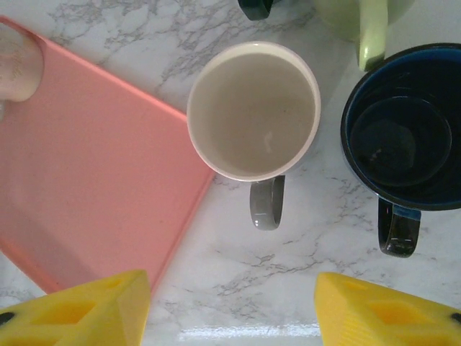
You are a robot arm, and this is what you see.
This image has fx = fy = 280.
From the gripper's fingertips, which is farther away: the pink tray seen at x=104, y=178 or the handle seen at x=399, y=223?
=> pink tray
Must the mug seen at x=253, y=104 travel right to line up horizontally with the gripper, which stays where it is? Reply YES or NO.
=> NO
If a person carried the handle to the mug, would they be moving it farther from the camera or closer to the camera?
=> farther
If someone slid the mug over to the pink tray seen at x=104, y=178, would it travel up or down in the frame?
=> down
